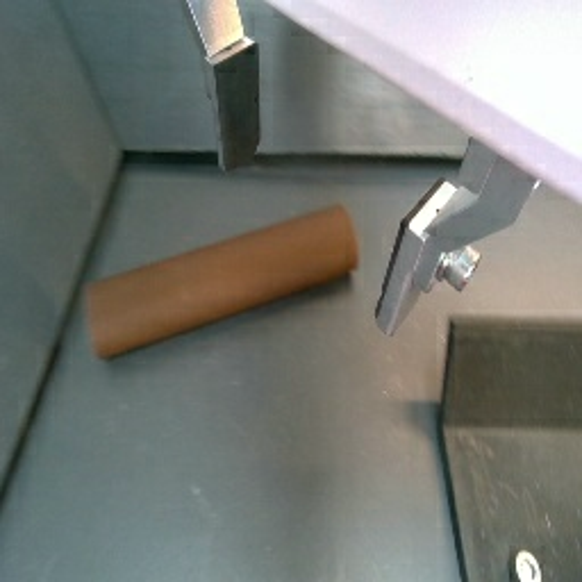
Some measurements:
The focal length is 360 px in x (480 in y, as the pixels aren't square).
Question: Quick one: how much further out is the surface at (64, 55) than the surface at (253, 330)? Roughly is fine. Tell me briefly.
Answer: Around 4 centimetres, I think.

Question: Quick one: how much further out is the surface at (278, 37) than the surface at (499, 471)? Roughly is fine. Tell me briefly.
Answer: Around 9 centimetres, I think.

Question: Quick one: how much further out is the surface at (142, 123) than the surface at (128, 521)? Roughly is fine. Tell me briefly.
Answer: Around 10 centimetres, I think.

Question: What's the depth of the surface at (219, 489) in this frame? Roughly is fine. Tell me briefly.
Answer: About 17 centimetres from the camera.

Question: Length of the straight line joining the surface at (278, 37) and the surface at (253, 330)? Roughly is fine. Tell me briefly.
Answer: About 16 centimetres, straight-line.

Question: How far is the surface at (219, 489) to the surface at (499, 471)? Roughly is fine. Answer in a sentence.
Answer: My estimate is 13 centimetres.

